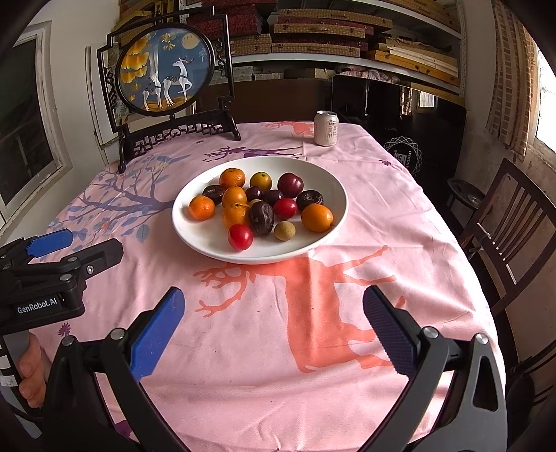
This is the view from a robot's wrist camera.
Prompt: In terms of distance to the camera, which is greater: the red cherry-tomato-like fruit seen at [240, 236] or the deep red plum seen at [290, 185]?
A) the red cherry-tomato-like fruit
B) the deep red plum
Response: B

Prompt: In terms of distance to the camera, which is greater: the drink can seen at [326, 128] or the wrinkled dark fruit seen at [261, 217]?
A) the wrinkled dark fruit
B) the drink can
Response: B

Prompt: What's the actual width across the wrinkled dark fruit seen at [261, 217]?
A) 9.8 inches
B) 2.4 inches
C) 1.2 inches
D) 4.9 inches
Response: C

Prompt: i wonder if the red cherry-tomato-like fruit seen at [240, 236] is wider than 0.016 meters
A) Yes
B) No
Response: A

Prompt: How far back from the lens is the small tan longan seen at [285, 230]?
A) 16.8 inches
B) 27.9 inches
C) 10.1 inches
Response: C

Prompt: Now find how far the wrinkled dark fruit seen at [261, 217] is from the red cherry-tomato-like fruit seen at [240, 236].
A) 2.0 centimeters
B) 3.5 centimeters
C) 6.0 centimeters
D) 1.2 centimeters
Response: B

